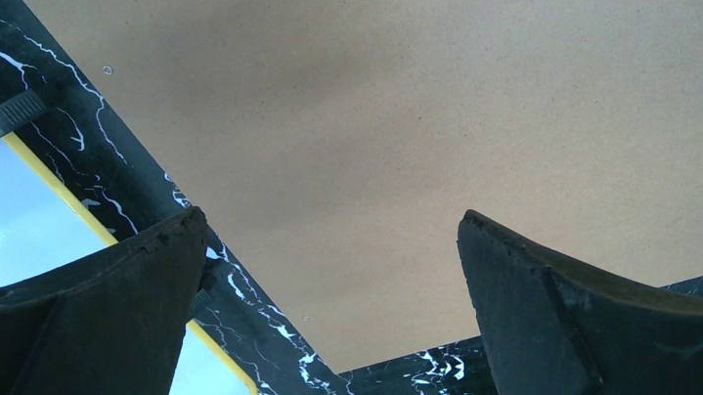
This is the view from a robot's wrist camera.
L/R offset to the brown backing board at [374, 79] from the tips? Right 2.1 centimetres.
Is the gripper going to be short of the brown backing board at [374, 79] even after moving 20 centimetres in the direction it points? No.
